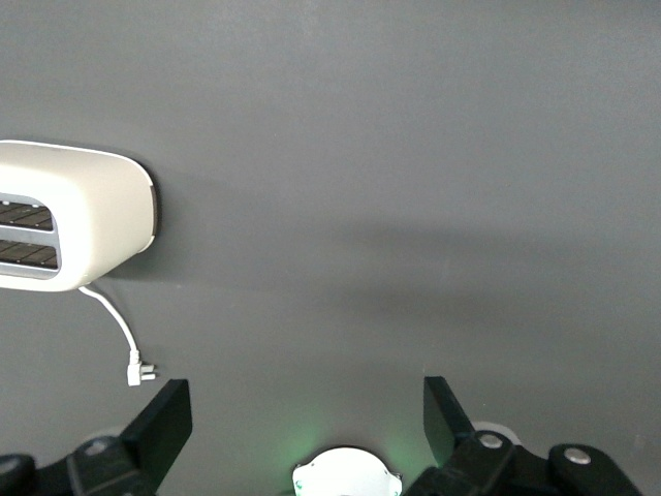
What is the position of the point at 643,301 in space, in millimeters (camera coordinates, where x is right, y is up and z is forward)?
(438, -69, 559)

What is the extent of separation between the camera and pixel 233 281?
58.2 centimetres

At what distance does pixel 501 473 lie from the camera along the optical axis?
3.67 inches

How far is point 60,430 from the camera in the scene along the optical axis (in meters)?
0.694

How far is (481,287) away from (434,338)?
103 millimetres

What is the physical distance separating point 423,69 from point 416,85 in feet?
0.062

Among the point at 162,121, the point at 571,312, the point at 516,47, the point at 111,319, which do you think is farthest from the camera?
the point at 111,319

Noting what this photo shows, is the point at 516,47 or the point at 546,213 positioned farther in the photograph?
the point at 546,213

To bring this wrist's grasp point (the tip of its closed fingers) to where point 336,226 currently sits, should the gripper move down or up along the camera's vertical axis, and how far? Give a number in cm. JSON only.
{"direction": "up", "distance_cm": 9.7}

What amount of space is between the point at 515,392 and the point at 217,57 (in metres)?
0.638

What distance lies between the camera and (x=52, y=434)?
0.698 metres

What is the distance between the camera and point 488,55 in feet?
1.530

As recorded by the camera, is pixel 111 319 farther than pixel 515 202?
Yes

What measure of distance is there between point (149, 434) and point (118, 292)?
0.550 m

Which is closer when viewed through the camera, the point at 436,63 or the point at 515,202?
the point at 436,63

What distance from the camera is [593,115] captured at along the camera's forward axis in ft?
1.581

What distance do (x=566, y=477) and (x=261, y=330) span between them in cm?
54.4

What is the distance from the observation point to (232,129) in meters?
0.510

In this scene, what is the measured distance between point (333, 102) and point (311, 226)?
0.162m

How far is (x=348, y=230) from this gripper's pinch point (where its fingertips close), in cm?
39.5

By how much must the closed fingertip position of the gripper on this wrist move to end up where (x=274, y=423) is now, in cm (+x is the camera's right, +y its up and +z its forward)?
(-8.9, -22.2, 50.0)

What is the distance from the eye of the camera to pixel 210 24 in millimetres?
471

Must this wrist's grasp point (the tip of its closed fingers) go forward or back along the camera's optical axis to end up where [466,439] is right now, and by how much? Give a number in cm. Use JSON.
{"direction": "back", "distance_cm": 5.3}

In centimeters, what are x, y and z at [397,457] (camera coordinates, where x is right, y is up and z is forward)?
(10.7, -34.7, 67.5)

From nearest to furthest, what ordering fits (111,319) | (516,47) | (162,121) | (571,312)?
1. (516,47)
2. (162,121)
3. (571,312)
4. (111,319)

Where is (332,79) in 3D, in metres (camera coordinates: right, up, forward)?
(-0.002, 0.210, 0.484)

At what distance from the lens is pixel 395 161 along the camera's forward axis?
1.682 feet
